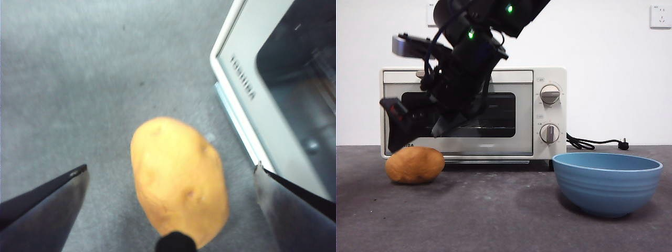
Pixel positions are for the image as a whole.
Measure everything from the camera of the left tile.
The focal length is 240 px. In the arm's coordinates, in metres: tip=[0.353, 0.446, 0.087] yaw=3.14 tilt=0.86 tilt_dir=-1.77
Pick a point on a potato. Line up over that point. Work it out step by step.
Potato: pixel (179, 179)
Spot straight below the gripper: (169, 173)
Offset right in the picture ≈ 0.005 m
Offset up in the picture ≈ -0.003 m
Picture right, in the arm's axes = (cos(yaw), sin(yaw)) = (cos(3.14), sin(3.14)) = (-1.000, 0.002)
Picture up, in the arm's axes = (-sin(yaw), cos(yaw)) = (-0.002, -1.000)
Move = offset right × picture right + offset up × picture up = 0.005 × (-1.000, 0.002) + (-0.003) × (-0.002, -1.000) = (-0.005, 0.003) m
Target = tip + move = (0.353, 0.446) + (-0.005, 0.003) = (0.348, 0.449) m
Distance to move = √((-0.005)² + 0.003²) = 0.006 m
Lined up to begin with (within 0.02 m)? 0.006 < 0.02, so yes
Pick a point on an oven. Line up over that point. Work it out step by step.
Oven: pixel (247, 68)
Spot straight below the gripper: (169, 173)
Offset right in the picture ≈ 0.053 m
Offset up in the picture ≈ 0.078 m
Picture right, in the arm's axes = (cos(yaw), sin(yaw)) = (cos(3.14), sin(3.14)) = (-1.000, 0.002)
Picture up, in the arm's axes = (-sin(yaw), cos(yaw)) = (-0.002, -1.000)
Move = offset right × picture right + offset up × picture up = 0.053 × (-1.000, 0.002) + 0.078 × (-0.002, -1.000) = (-0.053, -0.078) m
Target = tip + move = (0.353, 0.446) + (-0.053, -0.078) = (0.300, 0.368) m
Distance to move = √((-0.053)² + (-0.078)²) = 0.094 m
Lined up to begin with (within 0.02 m)? 0.094 ≥ 0.02, so no
